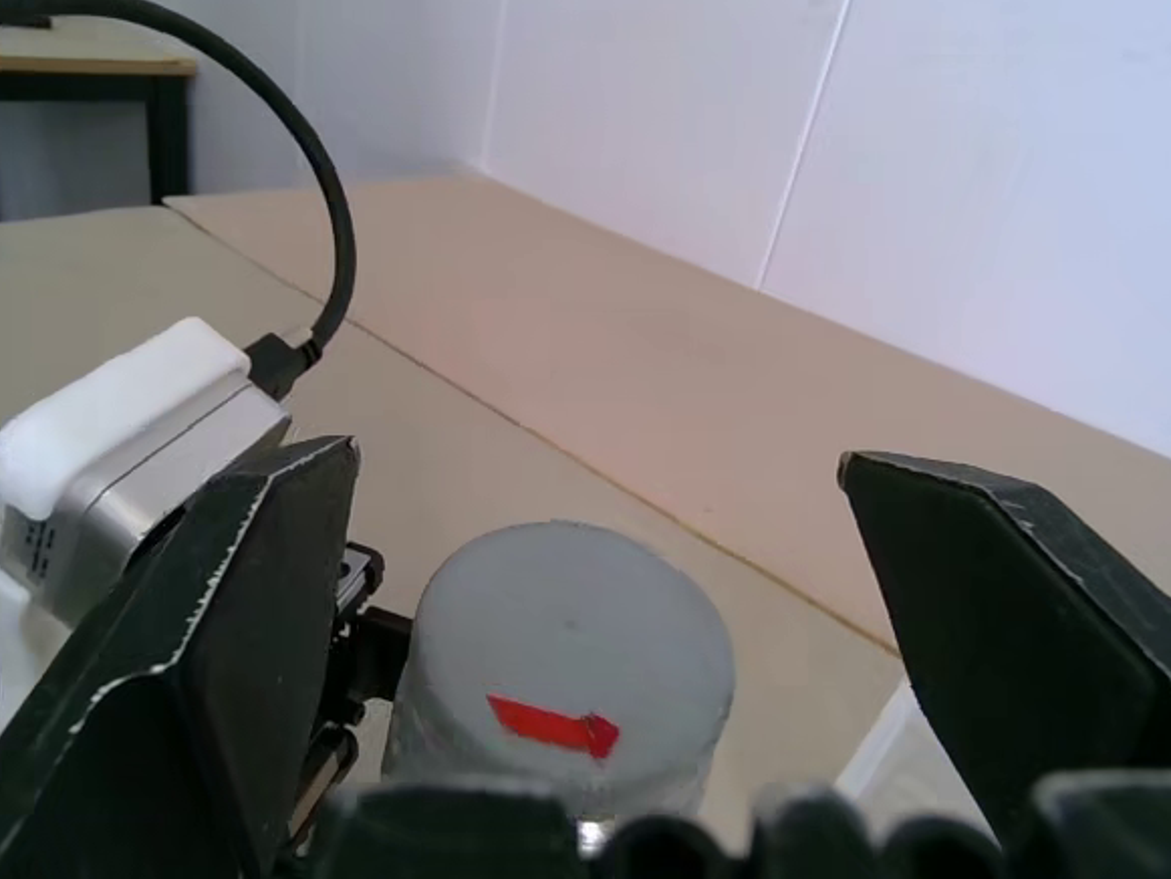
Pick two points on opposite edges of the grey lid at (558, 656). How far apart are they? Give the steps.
Physical size ≈ 5.0 cm
Edges: (418, 617), (728, 705)
Size in pixels = √((728 - 418)² + (705 - 617)²) = 322 px
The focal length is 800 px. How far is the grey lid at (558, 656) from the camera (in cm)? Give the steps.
Distance from the camera = focal length · physical size / size in pixels = 800 · 5.0 / 322 = 12.4 cm
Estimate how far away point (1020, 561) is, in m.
0.07
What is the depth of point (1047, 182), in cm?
60.3
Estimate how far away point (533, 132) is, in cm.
87.7
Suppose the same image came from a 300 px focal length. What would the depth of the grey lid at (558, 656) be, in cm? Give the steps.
Distance from the camera = focal length · physical size / size in pixels = 300 · 5.0 / 322 = 4.7 cm
